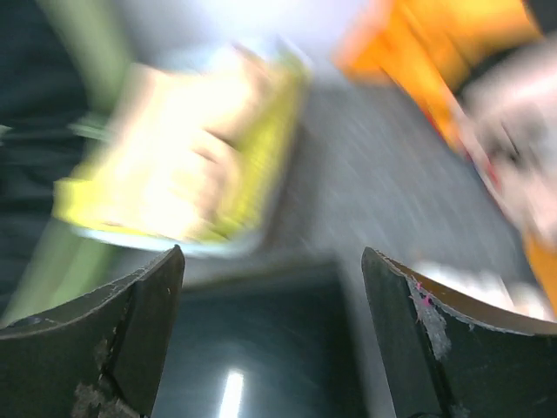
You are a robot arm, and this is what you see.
the spot at pixel [141, 356] range from camera: 102 mm
the spot at pixel [124, 273] distance to camera: 527 mm
the spot at pixel [281, 380]/the spot at pixel [401, 115] farther from lens: The spot at pixel [401, 115]
camera-to-spot at pixel [145, 369] distance: 106 mm
